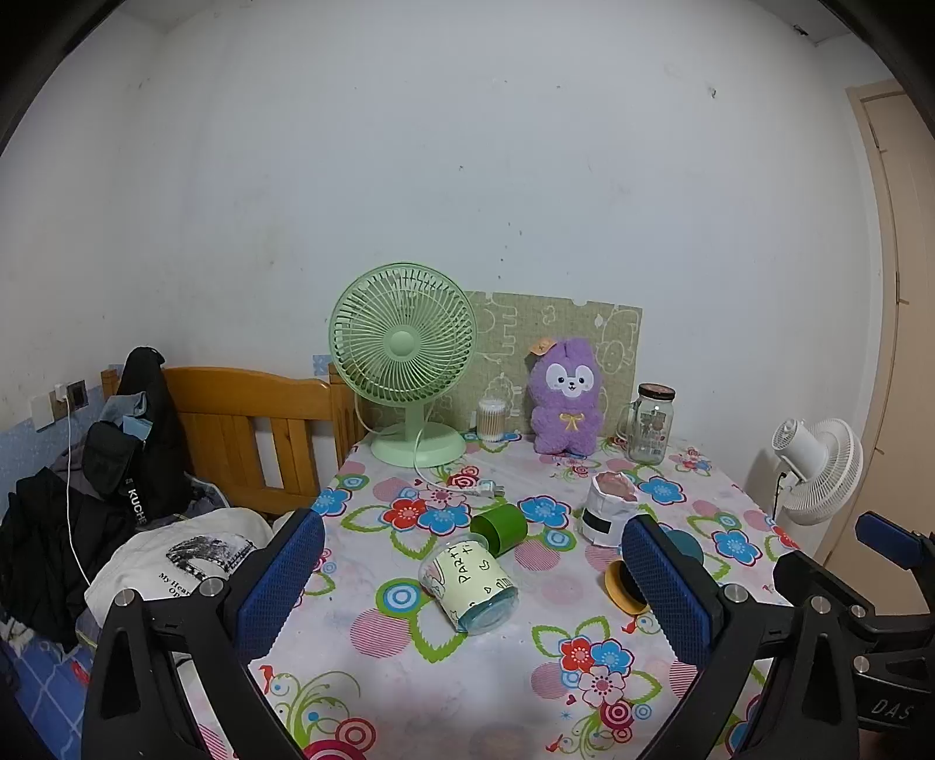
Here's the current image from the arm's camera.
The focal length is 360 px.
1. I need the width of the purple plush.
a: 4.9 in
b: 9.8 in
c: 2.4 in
a
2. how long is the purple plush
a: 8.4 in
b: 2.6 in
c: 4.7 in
a
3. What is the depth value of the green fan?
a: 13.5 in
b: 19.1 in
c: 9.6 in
b
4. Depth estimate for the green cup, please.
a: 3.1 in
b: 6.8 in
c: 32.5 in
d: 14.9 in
d
